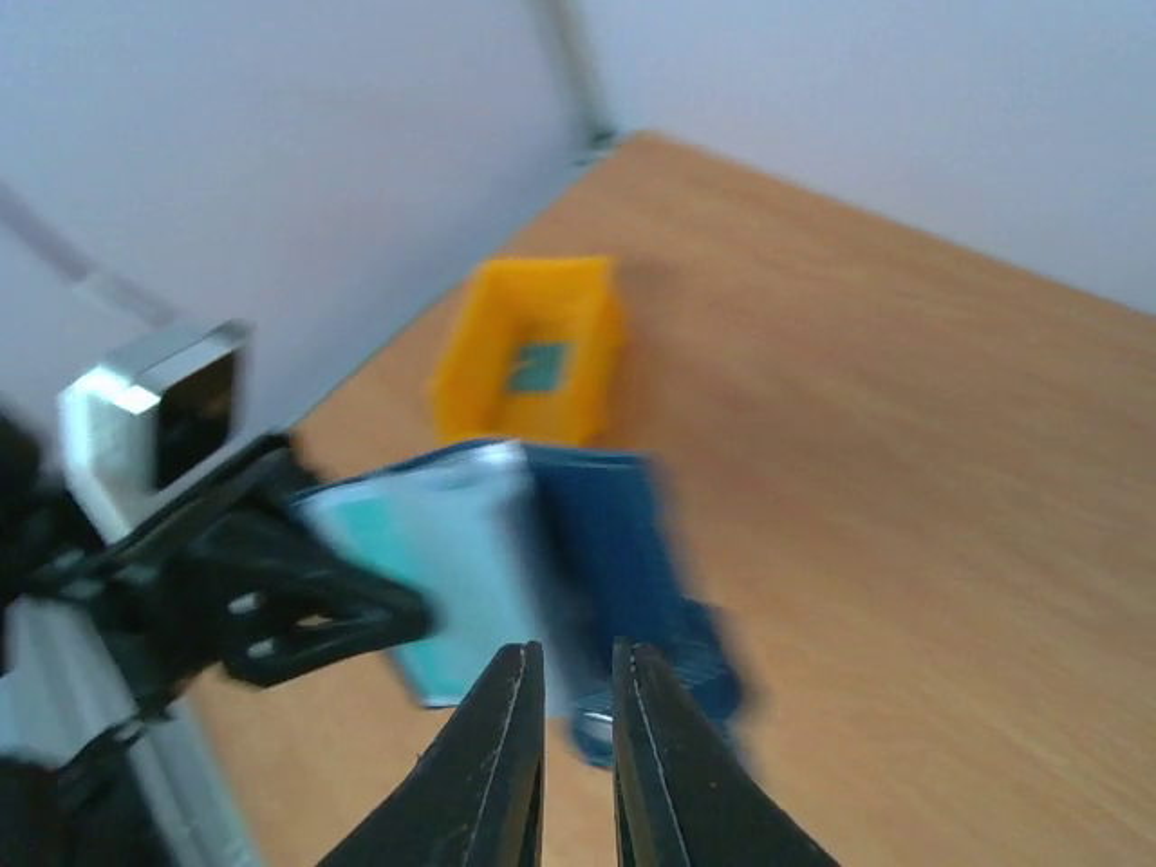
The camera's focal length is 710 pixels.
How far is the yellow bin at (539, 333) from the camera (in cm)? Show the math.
Physical span: about 14.6 cm
Edge pixels: (445, 350), (616, 350)
Span in the image = 616 - 445 = 171 px
Depth = focal length * physical span / span in the image = 710 * 14.6 / 171 = 60.6 cm
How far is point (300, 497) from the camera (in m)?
0.24
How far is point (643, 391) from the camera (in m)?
0.60
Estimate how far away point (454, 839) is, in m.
0.05
